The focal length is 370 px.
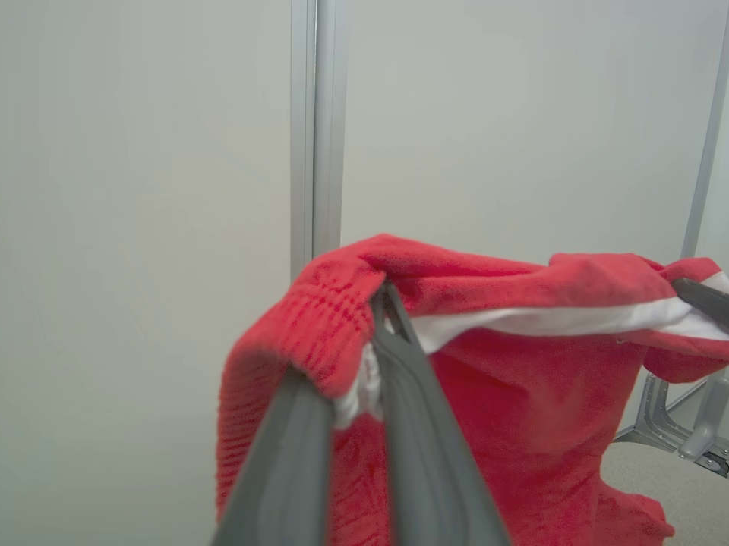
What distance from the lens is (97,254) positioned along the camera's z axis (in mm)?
364

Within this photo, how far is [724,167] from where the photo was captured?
35.19 inches

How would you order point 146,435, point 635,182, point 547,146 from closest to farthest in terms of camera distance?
1. point 146,435
2. point 547,146
3. point 635,182

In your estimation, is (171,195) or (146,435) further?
(146,435)

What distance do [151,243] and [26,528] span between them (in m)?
0.350

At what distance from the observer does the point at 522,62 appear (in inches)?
21.39

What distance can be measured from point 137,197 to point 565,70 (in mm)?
654

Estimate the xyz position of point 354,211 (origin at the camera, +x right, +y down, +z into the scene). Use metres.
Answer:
(-0.013, -0.081, 0.483)

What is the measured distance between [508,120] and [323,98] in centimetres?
29.9

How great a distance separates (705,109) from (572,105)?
0.512 m

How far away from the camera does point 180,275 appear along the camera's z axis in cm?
40.4

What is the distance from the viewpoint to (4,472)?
0.372 m

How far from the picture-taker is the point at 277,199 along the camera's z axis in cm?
43.1

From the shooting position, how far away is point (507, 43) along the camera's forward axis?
522 millimetres

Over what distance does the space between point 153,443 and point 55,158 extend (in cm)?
32.7

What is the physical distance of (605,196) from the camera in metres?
0.722

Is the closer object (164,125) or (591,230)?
(164,125)

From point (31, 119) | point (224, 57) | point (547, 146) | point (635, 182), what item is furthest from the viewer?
point (635, 182)

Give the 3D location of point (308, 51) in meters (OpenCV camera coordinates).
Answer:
(-0.063, -0.251, 0.409)

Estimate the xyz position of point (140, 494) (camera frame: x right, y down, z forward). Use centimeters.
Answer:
(-27.0, 26.9, 44.5)

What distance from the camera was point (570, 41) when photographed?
22.76 inches

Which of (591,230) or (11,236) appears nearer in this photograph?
(11,236)

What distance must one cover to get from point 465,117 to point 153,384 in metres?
0.526
